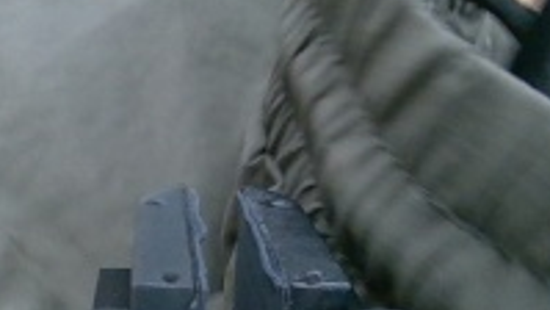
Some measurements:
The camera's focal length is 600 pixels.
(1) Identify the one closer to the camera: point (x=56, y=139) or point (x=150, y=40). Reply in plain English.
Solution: Looks like point (x=56, y=139).
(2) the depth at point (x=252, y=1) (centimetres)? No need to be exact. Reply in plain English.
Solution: Depth: 21 centimeters.
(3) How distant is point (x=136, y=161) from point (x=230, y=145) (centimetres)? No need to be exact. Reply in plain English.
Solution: roughly 3 centimeters
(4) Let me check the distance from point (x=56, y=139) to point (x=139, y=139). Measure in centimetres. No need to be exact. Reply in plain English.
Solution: The distance is about 2 centimeters.
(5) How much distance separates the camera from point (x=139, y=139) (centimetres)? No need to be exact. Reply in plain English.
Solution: The depth is 16 centimeters.
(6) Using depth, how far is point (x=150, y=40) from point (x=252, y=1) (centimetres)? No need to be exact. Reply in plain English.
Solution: Close to 4 centimeters.
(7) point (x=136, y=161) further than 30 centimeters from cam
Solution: no
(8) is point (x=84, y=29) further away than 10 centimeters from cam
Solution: yes
